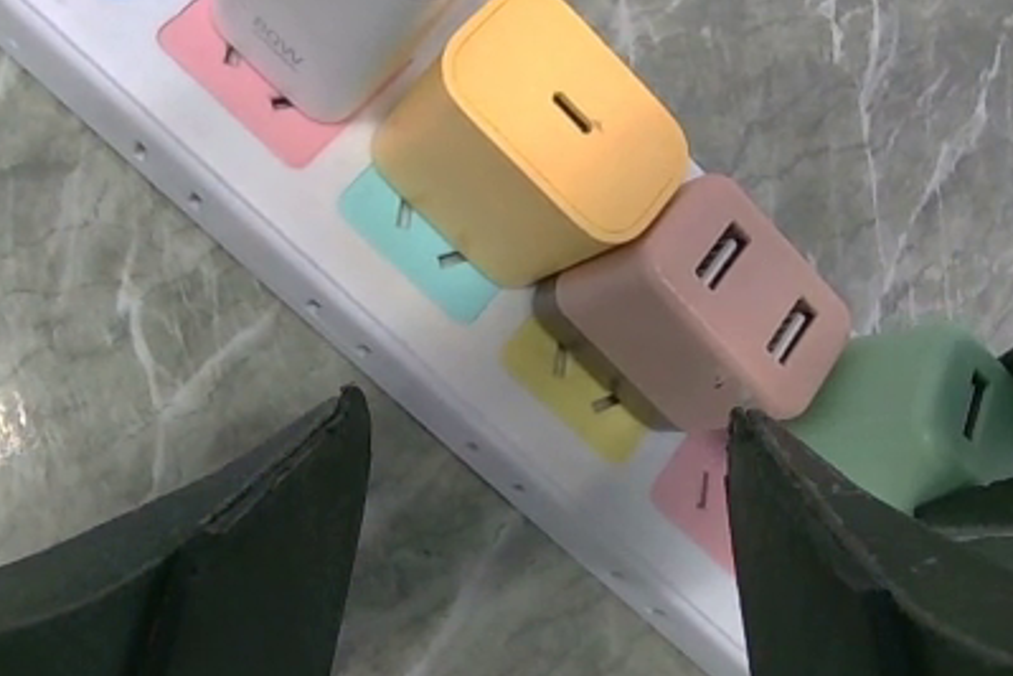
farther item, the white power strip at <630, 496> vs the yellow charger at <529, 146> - The white power strip
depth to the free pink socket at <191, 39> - 174 millimeters
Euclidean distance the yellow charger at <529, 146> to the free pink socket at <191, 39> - 68 millimeters
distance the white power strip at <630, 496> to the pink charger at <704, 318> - 54 millimeters
